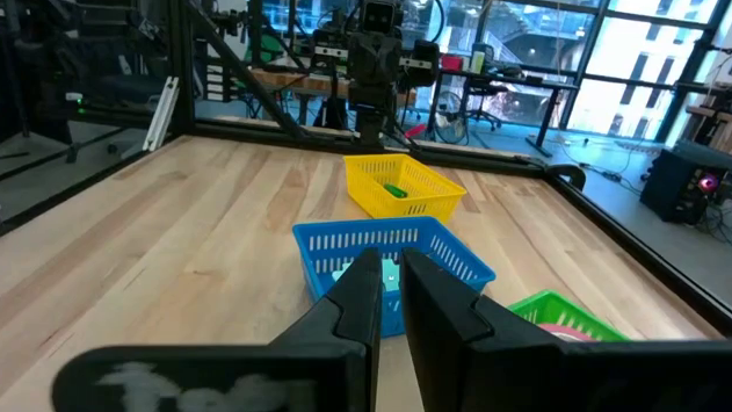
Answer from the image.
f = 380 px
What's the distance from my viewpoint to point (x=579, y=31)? The camera is 144.3 in from point (x=579, y=31).
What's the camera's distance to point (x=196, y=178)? I'd estimate 21.6 in.
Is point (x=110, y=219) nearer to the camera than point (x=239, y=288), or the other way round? Point (x=239, y=288) is the nearer one.
